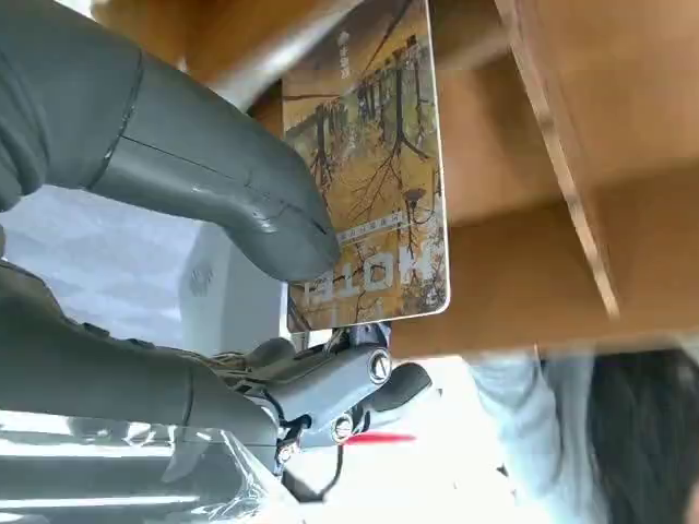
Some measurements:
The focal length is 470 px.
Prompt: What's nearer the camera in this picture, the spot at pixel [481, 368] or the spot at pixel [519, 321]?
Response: The spot at pixel [519, 321].

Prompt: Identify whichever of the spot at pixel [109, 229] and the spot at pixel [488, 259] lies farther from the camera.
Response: The spot at pixel [109, 229].

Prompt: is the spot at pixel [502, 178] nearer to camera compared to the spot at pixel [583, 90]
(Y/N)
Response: N.

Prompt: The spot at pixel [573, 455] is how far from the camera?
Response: 59.8 cm.

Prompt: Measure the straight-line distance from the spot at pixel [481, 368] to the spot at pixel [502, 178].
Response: 44.5 cm.

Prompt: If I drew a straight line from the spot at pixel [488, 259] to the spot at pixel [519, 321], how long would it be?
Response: 2.7 cm.

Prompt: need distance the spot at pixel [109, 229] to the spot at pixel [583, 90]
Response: 221.2 cm.

